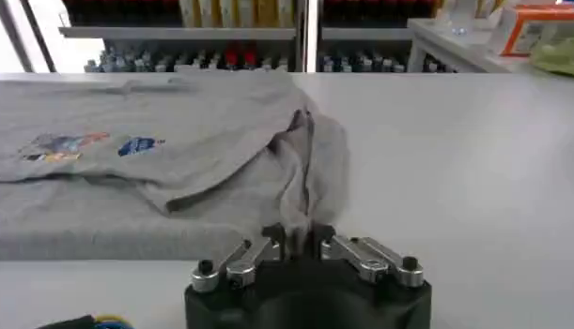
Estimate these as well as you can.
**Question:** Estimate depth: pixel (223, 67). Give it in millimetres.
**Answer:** 1296 millimetres

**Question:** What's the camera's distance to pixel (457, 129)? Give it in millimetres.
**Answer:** 371 millimetres

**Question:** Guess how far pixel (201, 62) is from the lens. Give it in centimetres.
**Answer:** 132.3 centimetres

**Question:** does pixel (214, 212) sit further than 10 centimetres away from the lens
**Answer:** yes

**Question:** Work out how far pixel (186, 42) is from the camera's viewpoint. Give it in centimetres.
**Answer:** 140.1 centimetres

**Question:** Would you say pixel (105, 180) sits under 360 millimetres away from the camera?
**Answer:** yes

